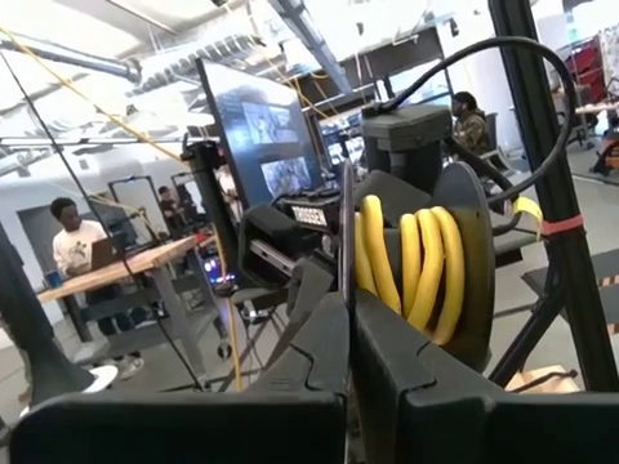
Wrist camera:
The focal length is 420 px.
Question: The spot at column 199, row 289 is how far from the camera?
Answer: Roughly 329cm from the viewpoint.

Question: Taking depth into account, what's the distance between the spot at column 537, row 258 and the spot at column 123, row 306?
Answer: Approximately 309cm.

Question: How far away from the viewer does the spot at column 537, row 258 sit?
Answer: 312cm, roughly.

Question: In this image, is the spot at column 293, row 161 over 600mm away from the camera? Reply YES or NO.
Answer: YES

